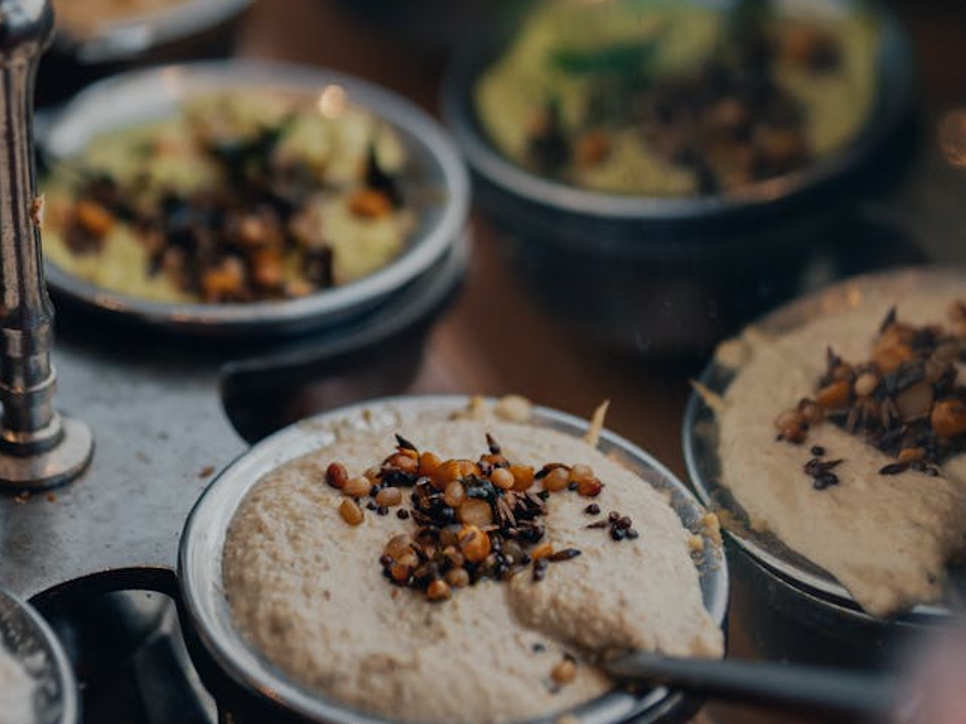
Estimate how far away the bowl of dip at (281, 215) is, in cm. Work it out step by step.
Endpoints: (43, 199), (470, 199)
True size ≈ 9.0 cm
Size in the image = 470 − 43 = 427 px
Focal length ≈ 2660 px
Distance = focal length × true size ÷ size in the image = 2660 × 9.0 ÷ 427 = 56.1 cm
